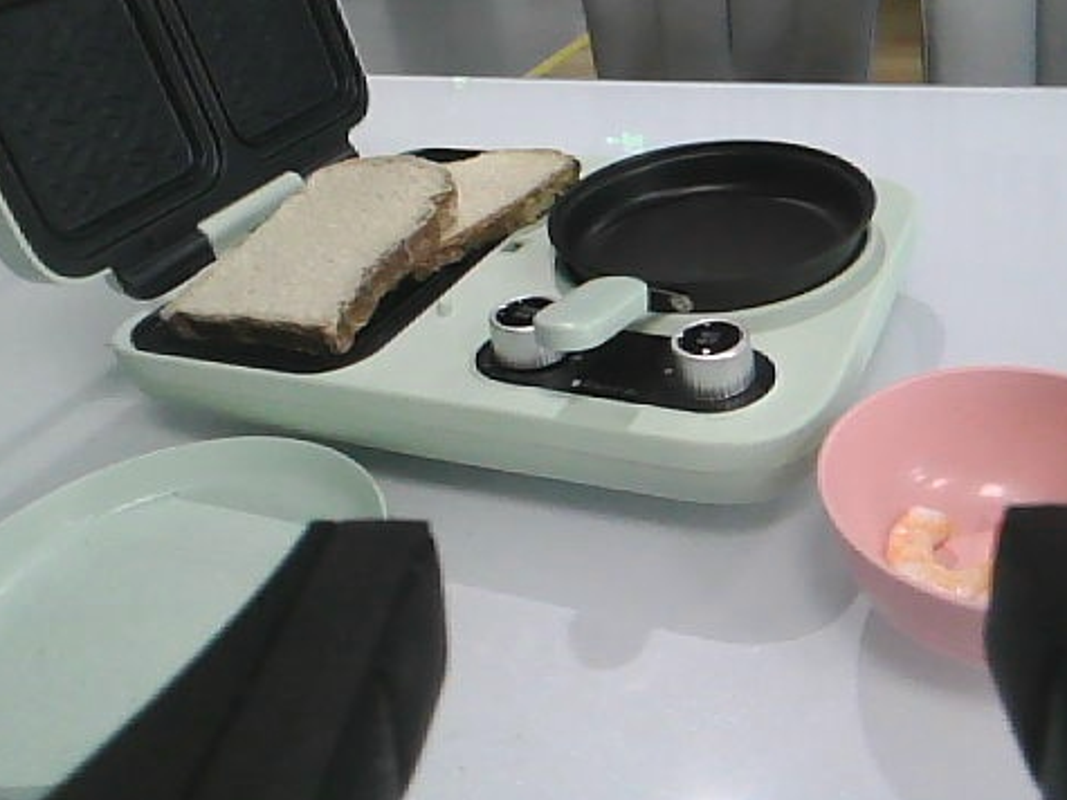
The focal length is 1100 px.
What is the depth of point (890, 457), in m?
0.424
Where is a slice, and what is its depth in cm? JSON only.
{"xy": [304, 282], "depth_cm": 52.0}
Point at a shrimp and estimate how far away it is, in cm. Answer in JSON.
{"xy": [917, 535], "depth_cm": 41.7}
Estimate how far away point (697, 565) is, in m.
0.443
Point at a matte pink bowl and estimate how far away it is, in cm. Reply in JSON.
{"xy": [958, 441], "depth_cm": 43.4}
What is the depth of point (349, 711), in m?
0.083
